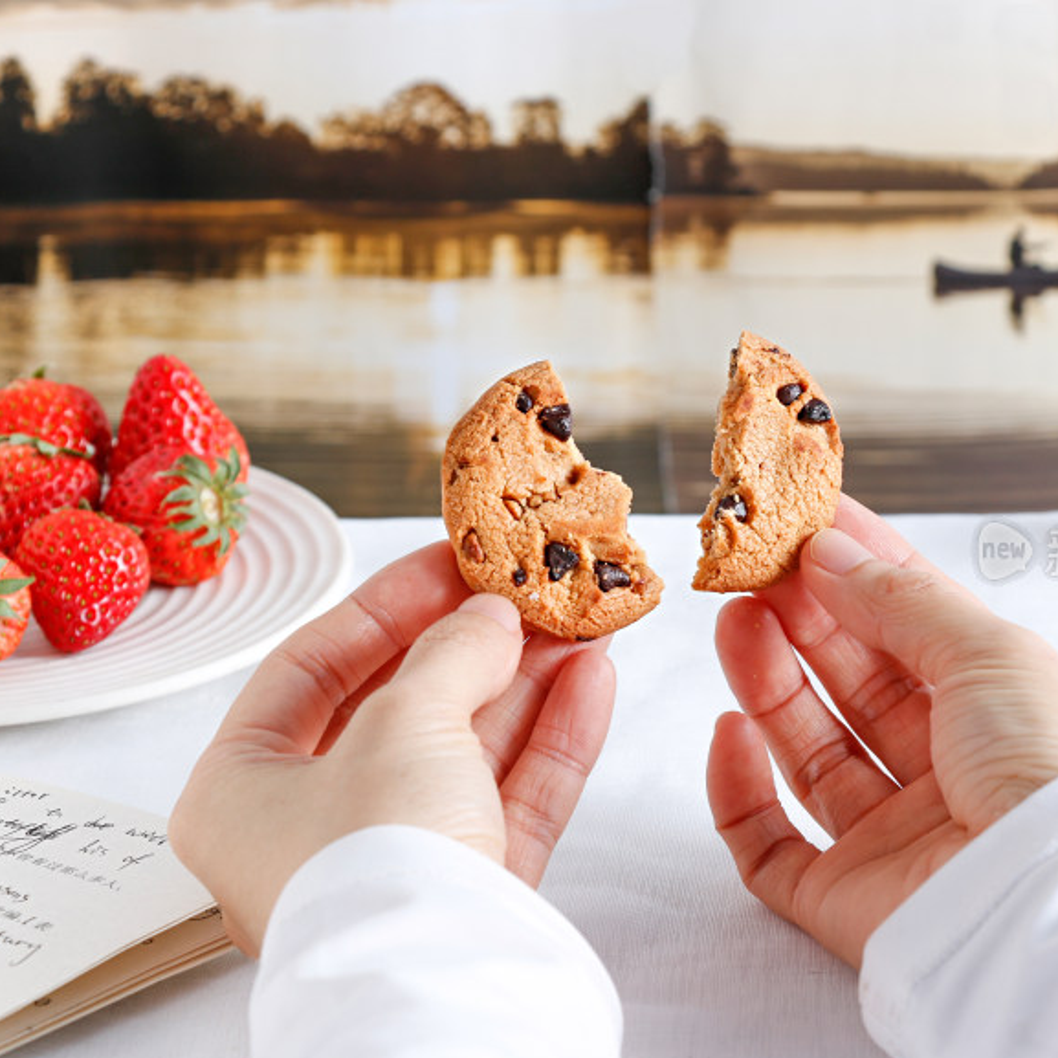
Find the real distance, not the image one, between the broken cookie half at 541,512 and point 813,892.
=> 9.2 centimetres
Estimate how far from the lens the broken cookie half at 541,512 is.
=> 42.6 centimetres
Estimate how far from the lens point 24,939 is.
=> 38.5 centimetres
So how far away from us is point 158,917 in this picture?
=> 39.0 centimetres
Depth of point 802,508 from the viewer?
=> 42.7 centimetres
How far does the camera sit from point 813,892?
=> 39.7 centimetres
